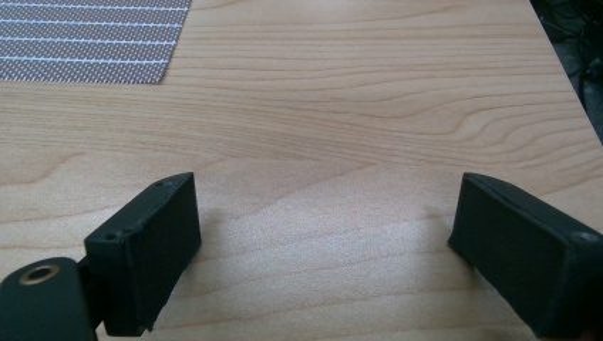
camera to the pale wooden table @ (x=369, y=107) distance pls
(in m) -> The camera is 0.127 m from the pale wooden table @ (x=369, y=107).
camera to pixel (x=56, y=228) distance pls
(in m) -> The camera is 0.102 m from pixel (x=56, y=228).
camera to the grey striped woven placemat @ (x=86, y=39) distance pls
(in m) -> The camera is 0.145 m from the grey striped woven placemat @ (x=86, y=39).
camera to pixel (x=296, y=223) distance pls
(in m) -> The camera is 0.103 m from pixel (x=296, y=223).
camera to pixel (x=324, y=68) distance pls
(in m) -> The camera is 0.136 m from pixel (x=324, y=68).
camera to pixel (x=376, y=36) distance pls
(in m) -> The camera is 0.147 m from pixel (x=376, y=36).
